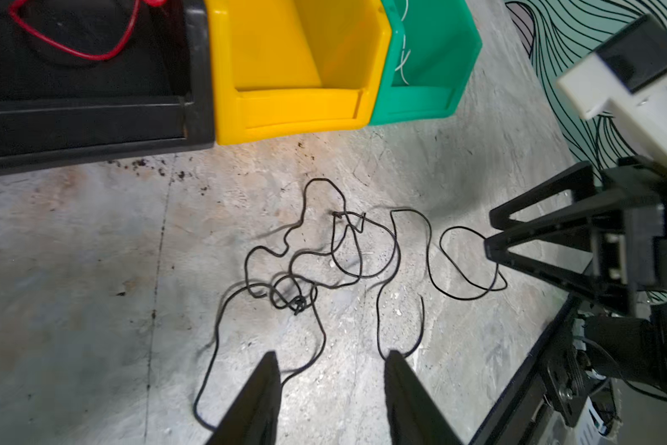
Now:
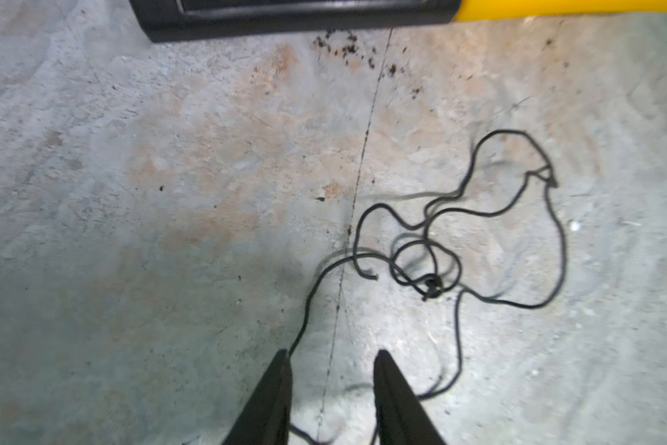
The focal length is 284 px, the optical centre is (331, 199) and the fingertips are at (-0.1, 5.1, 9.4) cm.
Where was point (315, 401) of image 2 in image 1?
out of view
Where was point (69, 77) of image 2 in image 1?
out of view
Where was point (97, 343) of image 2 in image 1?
out of view
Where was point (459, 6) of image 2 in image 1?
[215, 139]
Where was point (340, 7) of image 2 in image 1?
[113, 147]
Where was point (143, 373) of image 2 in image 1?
out of view
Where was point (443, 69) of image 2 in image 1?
[225, 170]
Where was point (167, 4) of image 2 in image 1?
out of view
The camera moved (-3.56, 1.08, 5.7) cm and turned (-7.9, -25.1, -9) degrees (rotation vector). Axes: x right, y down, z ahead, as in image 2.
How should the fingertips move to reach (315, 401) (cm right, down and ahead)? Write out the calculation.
Same point in image 1: out of view, so can't triangulate
Depth ≈ 12.5 cm
Right of the camera ≈ -0.7 cm
Down from the camera ≈ 8.3 cm
From the fingertips = (right, down, depth) − fingertips = (-0.7, 8.3, 12.5) − (-0.1, 5.1, 9.4) = (-0.6, 3.2, 3.1) cm
Would the fingertips close on that exact spot? no
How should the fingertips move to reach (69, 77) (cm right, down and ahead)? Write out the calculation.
Same point in image 1: out of view, so can't triangulate
Depth ≈ 12.3 cm
Right of the camera ≈ -11.4 cm
Down from the camera ≈ -5.0 cm
From the fingertips = (right, down, depth) − fingertips = (-11.4, -5.0, 12.3) − (-0.1, 5.1, 9.4) = (-11.3, -10.1, 2.9) cm
Would the fingertips close on that exact spot? no
